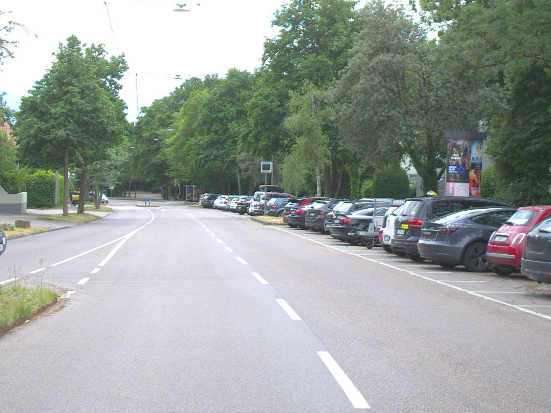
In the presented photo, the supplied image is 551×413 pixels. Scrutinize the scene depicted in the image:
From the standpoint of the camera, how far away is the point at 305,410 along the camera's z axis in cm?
838

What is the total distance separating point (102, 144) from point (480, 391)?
187ft

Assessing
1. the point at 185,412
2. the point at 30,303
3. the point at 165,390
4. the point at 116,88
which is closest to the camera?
the point at 185,412

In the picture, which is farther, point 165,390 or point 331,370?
point 331,370

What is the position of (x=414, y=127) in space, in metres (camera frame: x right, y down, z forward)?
(5.59, -3.17, 47.60)

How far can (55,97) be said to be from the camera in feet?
205

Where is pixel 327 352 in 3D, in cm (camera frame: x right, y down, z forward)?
(50, 140, 1133)

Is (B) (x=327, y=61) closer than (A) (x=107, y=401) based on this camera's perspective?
No

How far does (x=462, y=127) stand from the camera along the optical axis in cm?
4853

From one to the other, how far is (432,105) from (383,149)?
11.8 ft

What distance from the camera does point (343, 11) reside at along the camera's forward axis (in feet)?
253

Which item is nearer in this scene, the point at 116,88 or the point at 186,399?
the point at 186,399

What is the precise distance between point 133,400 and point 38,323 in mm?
4968

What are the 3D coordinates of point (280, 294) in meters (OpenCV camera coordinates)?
(0.07, 1.35, 18.27)

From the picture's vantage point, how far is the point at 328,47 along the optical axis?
77112 mm

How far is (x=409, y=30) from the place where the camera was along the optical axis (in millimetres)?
48996

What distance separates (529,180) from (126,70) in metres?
27.5

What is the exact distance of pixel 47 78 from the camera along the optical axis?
6370 cm

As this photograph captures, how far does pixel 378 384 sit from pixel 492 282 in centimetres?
1337

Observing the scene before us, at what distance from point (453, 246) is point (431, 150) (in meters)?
28.1

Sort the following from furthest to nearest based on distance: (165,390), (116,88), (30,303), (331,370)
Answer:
(116,88) → (30,303) → (331,370) → (165,390)

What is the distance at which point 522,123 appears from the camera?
52.6m

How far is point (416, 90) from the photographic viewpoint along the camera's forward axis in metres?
52.1
